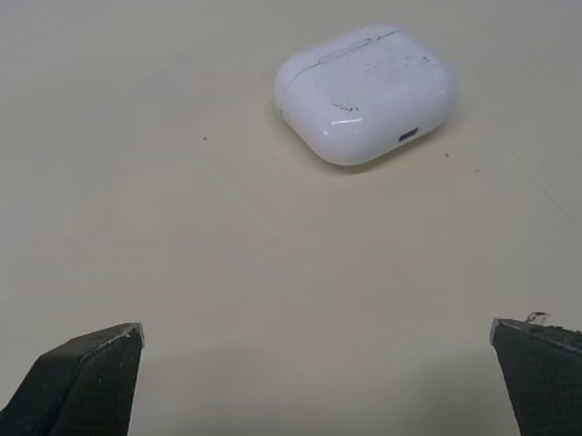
Estimate the case's real width, not how big it looks in the image. Use inches.
1.9 inches
